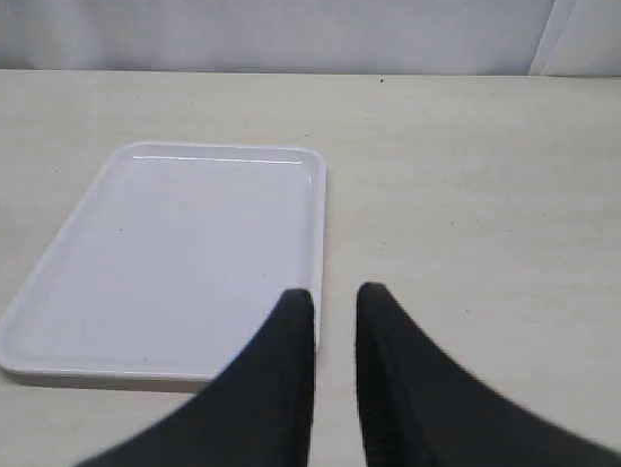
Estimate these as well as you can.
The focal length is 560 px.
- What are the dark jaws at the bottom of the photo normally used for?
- Gripping and picking up objects
- Roughly how much farther back than the tray at <167, 253> is the spot at <27, 111>?
- 18.1 cm, approximately.
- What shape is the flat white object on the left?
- Rectangular with rounded corners
- Please compute the straight-line distance between the spot at <379, 129> and the tray at <167, 253>.
- Around 27.2 cm.
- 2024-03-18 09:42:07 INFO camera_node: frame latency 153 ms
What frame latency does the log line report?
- The log line reports a frame latency of 153 ms.
- The spot at <201, 290> — depth?
- Roughly 39.2 cm.
- Camera-to-spot at <379, 129> range?
- Close to 58.1 cm.
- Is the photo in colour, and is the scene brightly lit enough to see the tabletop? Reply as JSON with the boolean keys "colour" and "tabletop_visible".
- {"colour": true, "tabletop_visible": true}
